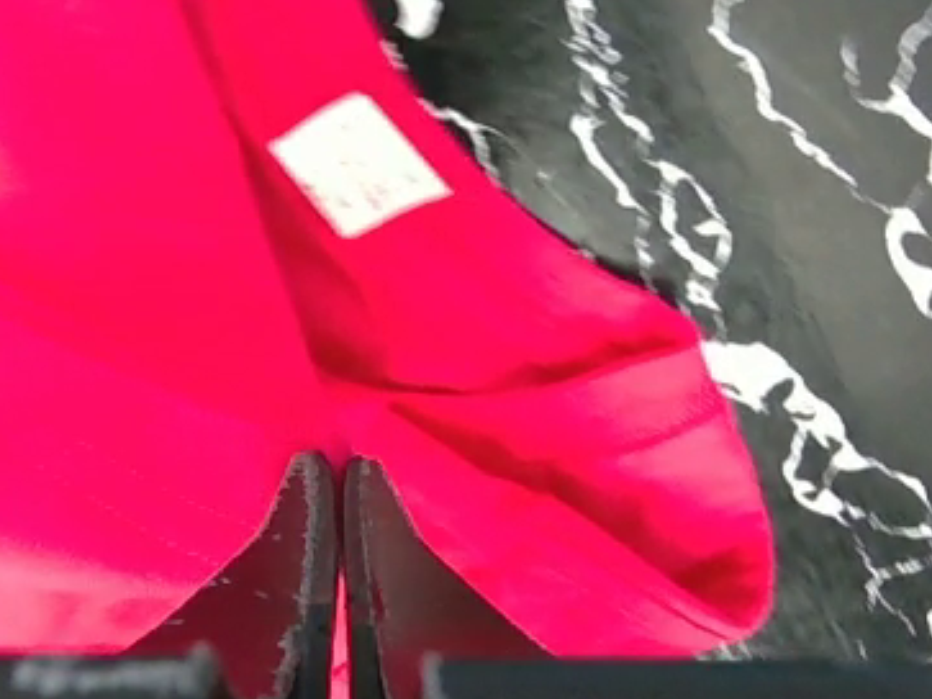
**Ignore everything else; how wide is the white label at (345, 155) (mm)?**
23 mm

